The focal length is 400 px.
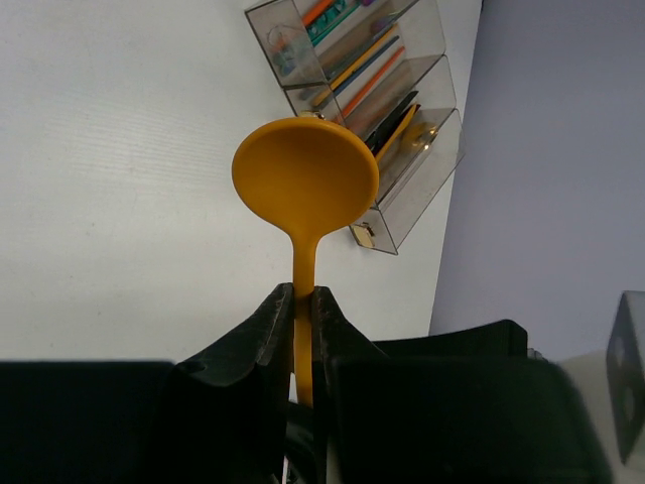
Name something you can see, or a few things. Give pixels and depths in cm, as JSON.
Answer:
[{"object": "orange spoon", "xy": [305, 182], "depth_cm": 12.6}]

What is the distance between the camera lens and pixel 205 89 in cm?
35.0

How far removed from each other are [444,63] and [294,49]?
253 mm

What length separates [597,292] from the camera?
60.9 centimetres

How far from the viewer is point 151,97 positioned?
31.9 centimetres

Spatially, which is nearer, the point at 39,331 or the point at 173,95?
the point at 39,331

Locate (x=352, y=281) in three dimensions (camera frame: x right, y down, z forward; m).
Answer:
(0.048, 0.047, 0.557)

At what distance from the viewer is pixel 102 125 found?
11.74 inches

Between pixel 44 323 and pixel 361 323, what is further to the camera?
pixel 361 323

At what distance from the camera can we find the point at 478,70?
0.72 meters

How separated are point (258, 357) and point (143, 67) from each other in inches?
12.19

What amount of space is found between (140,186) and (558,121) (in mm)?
641

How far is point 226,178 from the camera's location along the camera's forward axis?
0.38 meters

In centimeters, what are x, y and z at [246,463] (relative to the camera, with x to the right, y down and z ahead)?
(-1.4, 4.1, 7.4)

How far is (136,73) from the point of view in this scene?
1.010 feet

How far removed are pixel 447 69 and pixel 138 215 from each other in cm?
43.0

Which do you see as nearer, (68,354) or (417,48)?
(68,354)

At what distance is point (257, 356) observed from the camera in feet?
0.27
